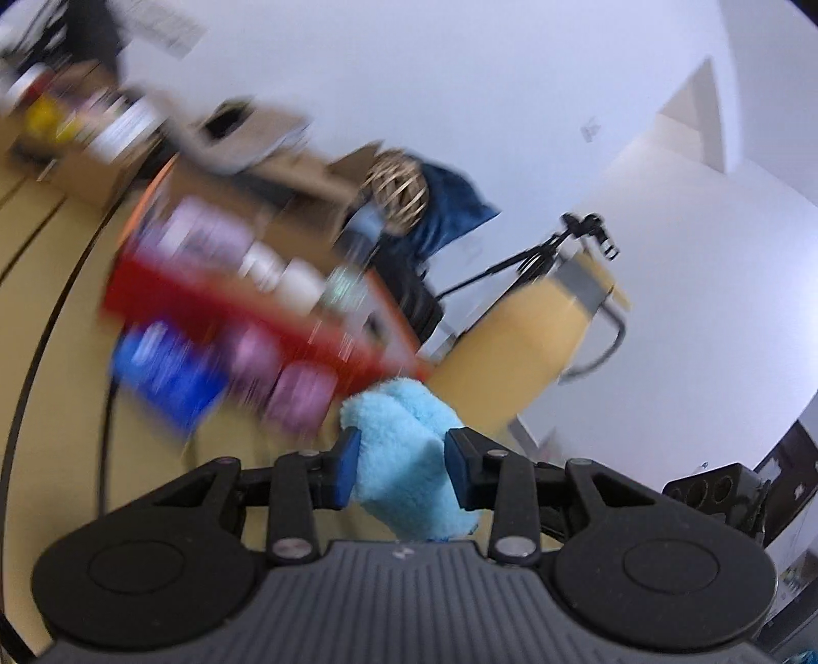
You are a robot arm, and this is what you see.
- Starting at the camera, which would the arm touch after the shorter straight move, the purple bow or the fluffy light-blue plush toy?
A: the fluffy light-blue plush toy
B: the purple bow
- A
- Suppose a toy car drives from the purple bow straight to the photo's left side. Does it have to cross the middle of the photo?
A: no
B: yes
- A
- If the purple bow were pushed directly toward the centre of the photo, which way would it move in the image, left or right?
A: right
B: left
- A
- If y coordinates were measured upward from the bottom edge of the photo, which of the blue packet at pixel <163, 373> or the wicker ball would have the smaller y?
A: the wicker ball
B: the blue packet
- B
- A pointer held at the blue packet at pixel <163, 373> should indicate the tall yellow jug. Which way in the image does it aim horizontally, left or right?
A: right
B: left
- A
- In a copy of this image mirrored left-to-right, is the blue packet at pixel <163, 373> to the left or right of the wicker ball?
A: right
B: left
- A
